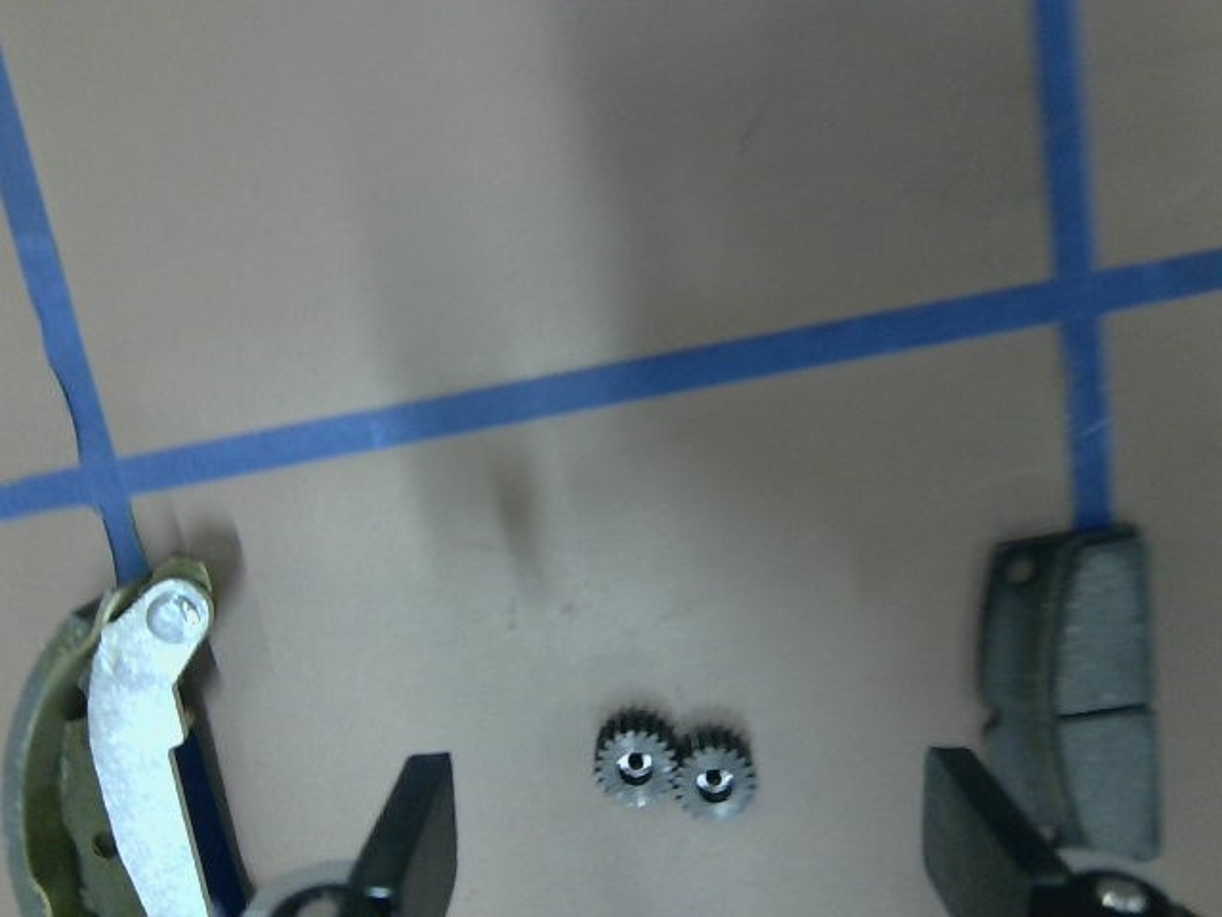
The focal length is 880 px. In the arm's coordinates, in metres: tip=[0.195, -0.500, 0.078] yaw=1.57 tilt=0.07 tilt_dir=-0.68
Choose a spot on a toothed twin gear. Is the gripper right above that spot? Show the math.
Toothed twin gear: at (665, 767)
Going straight down, the gripper lands at: (677, 650)
Error right in the picture ≈ -0.003 m
Error up in the picture ≈ -0.029 m
Picture right, in the arm's axes = (cos(yaw), sin(yaw)) = (cos(1.57), sin(1.57)) = (0.001, 1.000)
Picture up, in the arm's axes = (-sin(yaw), cos(yaw)) = (-1.000, 0.001)
Move = error right · picture right + error up · picture up = -0.003 · (0.001, 1.000) + (-0.029) · (-1.000, 0.001) = (0.029, -0.003) m
Goal = tip + move = (0.195, -0.500) + (0.029, -0.003) = (0.224, -0.503) m
Distance to move = √(0.029² + (-0.003)²) = 0.029 m
Lined up (within 0.02 m)? 0.029 ≥ 0.02, so no
